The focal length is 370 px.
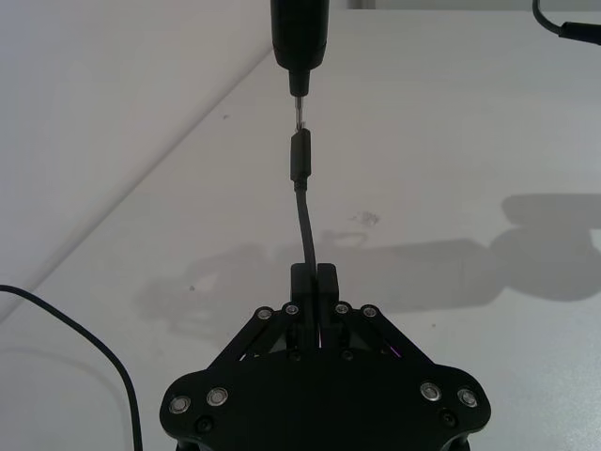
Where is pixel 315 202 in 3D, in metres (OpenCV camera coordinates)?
(0.018, -0.026, 0.399)

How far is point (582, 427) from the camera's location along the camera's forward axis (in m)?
0.228

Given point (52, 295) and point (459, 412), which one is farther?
point (52, 295)

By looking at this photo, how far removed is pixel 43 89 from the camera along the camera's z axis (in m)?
0.369

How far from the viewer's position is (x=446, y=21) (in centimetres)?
63.2

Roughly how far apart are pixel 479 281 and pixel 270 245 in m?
0.194

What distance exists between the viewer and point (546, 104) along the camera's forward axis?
43.9 centimetres

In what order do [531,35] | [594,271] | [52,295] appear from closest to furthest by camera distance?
1. [594,271]
2. [52,295]
3. [531,35]

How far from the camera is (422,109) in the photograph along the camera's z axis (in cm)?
47.2

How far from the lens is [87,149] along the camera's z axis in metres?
0.432

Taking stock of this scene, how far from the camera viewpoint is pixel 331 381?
105 mm

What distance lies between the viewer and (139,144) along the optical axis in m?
0.494

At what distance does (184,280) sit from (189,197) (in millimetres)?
118

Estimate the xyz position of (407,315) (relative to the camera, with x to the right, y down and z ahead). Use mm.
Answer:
(87, 71, 298)

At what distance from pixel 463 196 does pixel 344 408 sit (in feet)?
1.029

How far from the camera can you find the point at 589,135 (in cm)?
39.2

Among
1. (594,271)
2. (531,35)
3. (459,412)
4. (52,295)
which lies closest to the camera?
(459,412)

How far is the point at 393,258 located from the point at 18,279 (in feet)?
1.332

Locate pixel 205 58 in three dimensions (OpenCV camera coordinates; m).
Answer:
(-0.141, -0.250, 0.547)

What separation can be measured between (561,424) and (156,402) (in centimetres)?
29.0

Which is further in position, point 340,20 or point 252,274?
point 340,20

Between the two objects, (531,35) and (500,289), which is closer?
(500,289)

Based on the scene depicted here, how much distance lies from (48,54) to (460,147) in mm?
439
